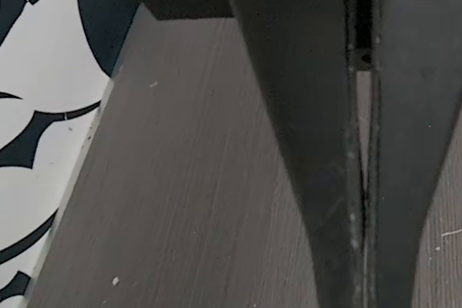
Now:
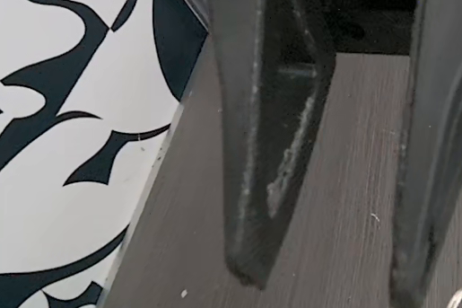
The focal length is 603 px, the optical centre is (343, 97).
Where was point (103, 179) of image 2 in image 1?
[26, 163]
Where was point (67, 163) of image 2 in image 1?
out of view
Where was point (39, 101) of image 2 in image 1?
out of view
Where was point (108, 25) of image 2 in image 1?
out of view
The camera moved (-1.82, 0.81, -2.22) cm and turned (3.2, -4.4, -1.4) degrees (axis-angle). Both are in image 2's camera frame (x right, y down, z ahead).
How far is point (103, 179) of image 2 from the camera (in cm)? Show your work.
Match in image 1: (26, 163)
Lens distortion: small, but non-square pixels can throw off triangulation
Depth ≈ 72.2 cm
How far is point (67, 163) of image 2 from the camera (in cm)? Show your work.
Match in image 1: out of view, so can't triangulate
Depth ≈ 68.1 cm
